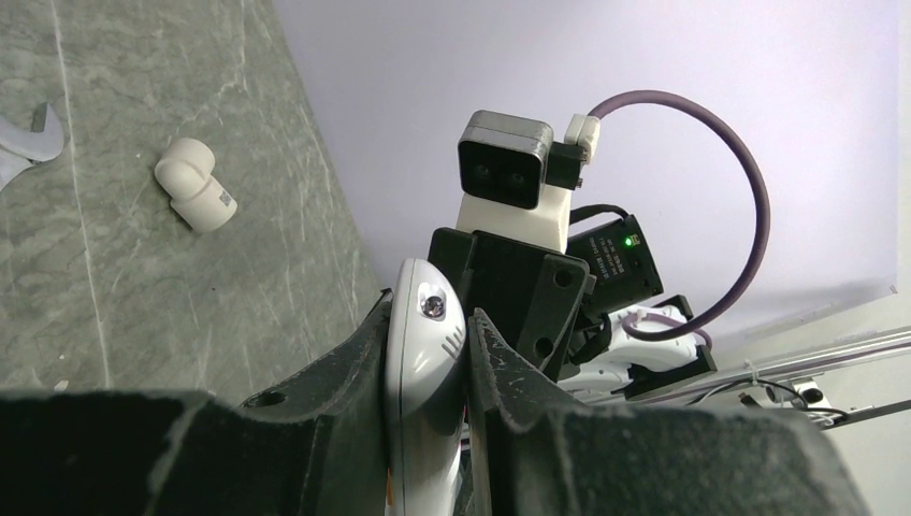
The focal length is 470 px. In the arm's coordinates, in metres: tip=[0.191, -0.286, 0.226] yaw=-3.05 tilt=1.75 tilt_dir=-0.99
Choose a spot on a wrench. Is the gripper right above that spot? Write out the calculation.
Wrench: pixel (29, 147)
Going straight down, the gripper lands: left of the picture
Offset right in the picture ≈ -0.113 m (measured in the arm's xy plane; from this camera angle, the point appears right of the landing spot)
Offset up in the picture ≈ 0.118 m
Picture right, in the arm's axes = (cos(yaw), sin(yaw)) = (cos(-3.05), sin(-3.05)) = (-0.996, -0.091)
Picture up, in the arm's axes = (-sin(yaw), cos(yaw)) = (0.091, -0.996)
Move = offset right × picture right + offset up × picture up = -0.113 × (-0.996, -0.091) + 0.118 × (0.091, -0.996) = (0.123, -0.107) m
Target = tip + move = (0.191, -0.286) + (0.123, -0.107) = (0.314, -0.393) m
Distance to move = √(0.123² + (-0.107)²) = 0.163 m
Lined up (within 0.02 m)? 0.163 ≥ 0.02, so no
